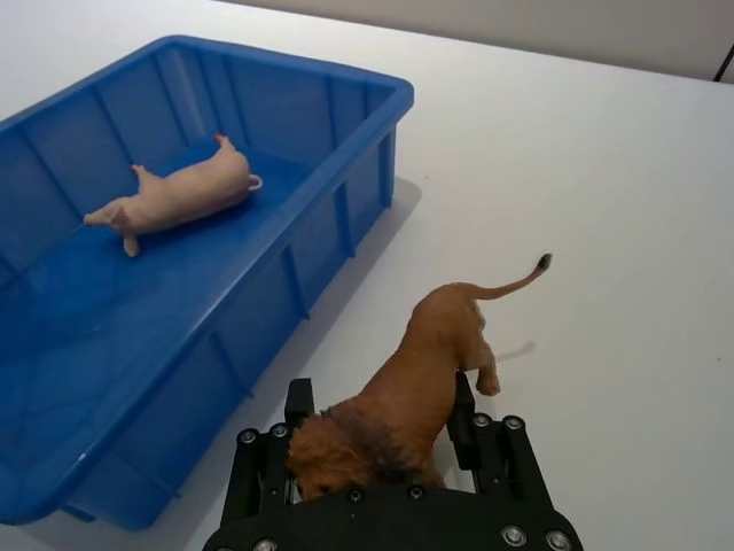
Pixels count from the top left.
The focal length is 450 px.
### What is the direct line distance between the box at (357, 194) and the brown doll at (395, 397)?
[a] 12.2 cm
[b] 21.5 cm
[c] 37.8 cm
a

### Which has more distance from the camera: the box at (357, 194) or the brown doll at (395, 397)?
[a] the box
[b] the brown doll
a

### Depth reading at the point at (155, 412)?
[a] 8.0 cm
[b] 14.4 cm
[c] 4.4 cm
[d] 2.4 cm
b

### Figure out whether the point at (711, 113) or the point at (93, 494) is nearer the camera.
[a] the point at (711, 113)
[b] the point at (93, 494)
b

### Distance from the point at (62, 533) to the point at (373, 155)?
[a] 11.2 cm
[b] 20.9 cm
b

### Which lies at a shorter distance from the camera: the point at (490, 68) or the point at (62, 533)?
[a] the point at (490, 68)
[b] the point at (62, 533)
b

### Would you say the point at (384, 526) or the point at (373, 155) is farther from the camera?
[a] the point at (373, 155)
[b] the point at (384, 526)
a

